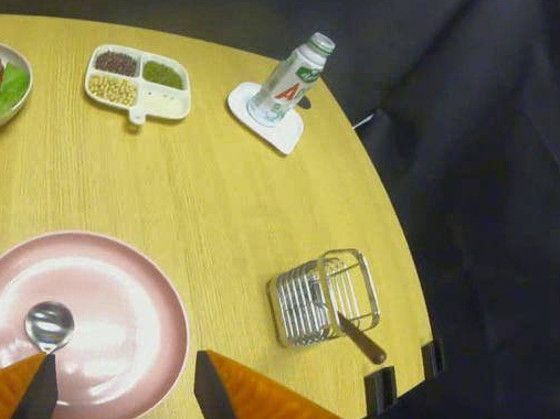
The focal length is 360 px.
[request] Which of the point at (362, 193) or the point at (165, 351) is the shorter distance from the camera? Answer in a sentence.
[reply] I'd say the point at (165, 351).
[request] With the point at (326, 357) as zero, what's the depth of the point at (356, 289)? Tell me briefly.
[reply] Approximately 0.102 metres.
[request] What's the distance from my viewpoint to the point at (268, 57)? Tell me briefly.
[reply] 0.821 metres.
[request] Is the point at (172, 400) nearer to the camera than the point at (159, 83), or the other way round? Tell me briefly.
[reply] Going with the point at (172, 400).
